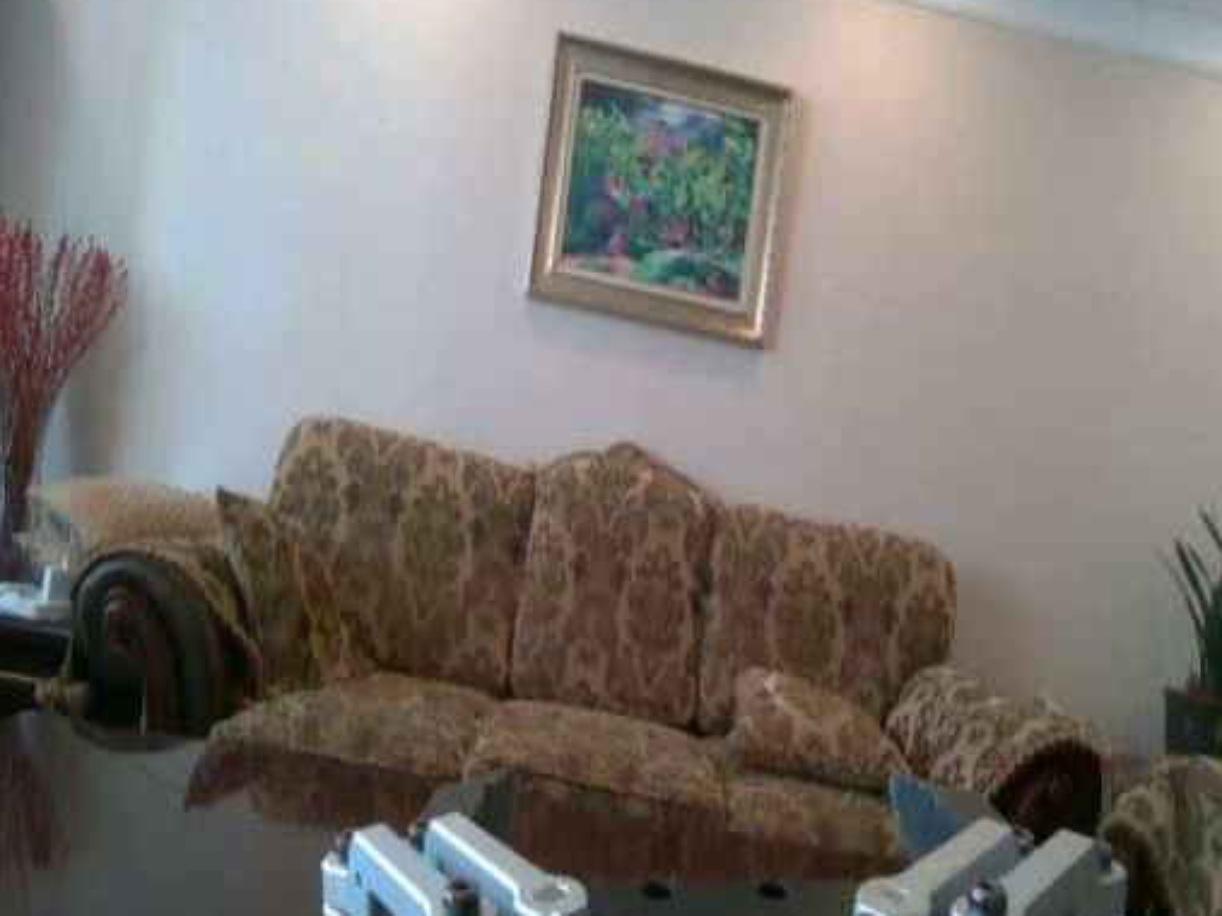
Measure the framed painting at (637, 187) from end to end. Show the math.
Actual size: about 79.6 cm
Edge pixels: (543, 176), (779, 204)
Size in pixels = sqrt((779 - 543)^2 + (204 - 176)^2) = 238 px
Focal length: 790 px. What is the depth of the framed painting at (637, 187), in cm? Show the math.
Depth = focal length * actual size / size in pixels = 790 * 79.6 / 238 = 264.2 cm
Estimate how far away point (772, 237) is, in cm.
264.4
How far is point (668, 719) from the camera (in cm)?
226.7
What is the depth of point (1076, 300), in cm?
270.7
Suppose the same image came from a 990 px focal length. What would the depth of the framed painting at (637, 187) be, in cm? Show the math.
Depth = focal length * actual size / size in pixels = 990 * 79.6 / 238 = 331.1 cm
